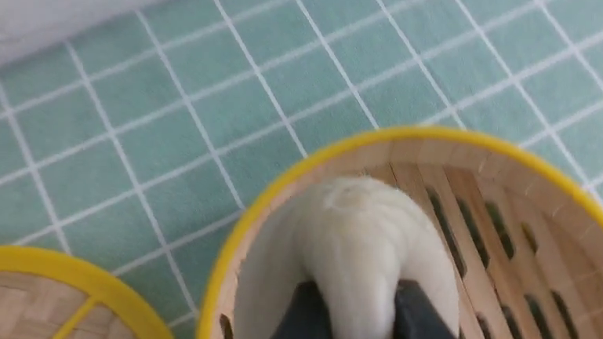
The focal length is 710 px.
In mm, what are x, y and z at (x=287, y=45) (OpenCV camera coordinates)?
(-9, -83, 471)

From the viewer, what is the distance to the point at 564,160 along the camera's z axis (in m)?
0.447

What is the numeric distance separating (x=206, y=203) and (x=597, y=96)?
0.265m

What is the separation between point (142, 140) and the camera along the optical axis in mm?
441

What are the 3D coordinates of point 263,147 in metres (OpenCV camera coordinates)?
(-0.023, -0.014, 0.441)

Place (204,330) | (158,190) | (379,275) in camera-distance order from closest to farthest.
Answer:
(379,275), (204,330), (158,190)

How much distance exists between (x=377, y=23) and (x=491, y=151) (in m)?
0.129

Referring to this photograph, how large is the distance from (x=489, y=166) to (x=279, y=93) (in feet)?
0.462

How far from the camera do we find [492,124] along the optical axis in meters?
0.454

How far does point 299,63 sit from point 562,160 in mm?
180

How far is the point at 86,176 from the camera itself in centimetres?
43.1

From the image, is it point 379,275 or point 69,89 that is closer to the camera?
point 379,275

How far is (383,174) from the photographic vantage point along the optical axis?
40.4cm

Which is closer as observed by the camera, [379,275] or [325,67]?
[379,275]

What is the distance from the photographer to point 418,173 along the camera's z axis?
40.8 centimetres

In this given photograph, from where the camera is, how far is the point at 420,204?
402 millimetres

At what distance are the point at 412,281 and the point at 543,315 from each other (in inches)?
11.47

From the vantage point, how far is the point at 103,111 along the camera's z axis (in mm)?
447

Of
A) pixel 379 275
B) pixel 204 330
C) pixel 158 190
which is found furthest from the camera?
pixel 158 190

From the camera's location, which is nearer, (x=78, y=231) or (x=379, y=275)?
(x=379, y=275)

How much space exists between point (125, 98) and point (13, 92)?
0.069 m

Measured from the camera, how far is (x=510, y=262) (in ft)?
1.275

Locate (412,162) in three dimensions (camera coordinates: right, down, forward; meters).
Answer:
(0.065, -0.004, 0.410)
